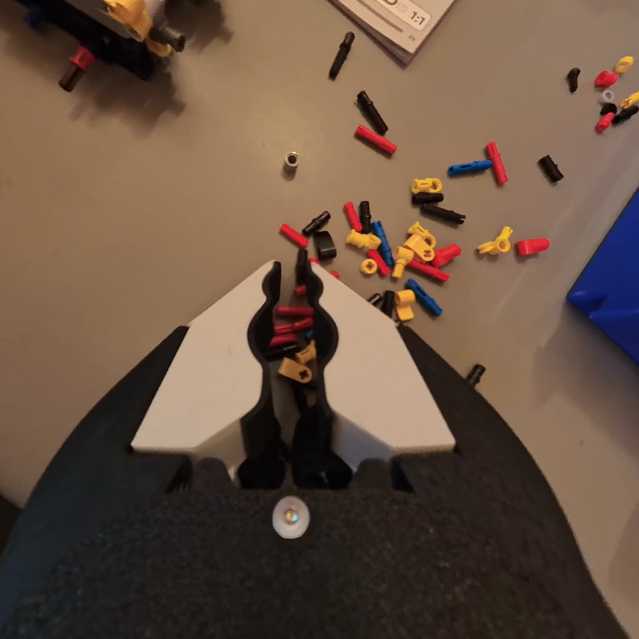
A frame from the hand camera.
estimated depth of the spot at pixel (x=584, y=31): 20 cm
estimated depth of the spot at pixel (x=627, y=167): 20 cm
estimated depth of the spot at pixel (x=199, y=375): 8 cm
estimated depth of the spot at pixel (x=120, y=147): 14 cm
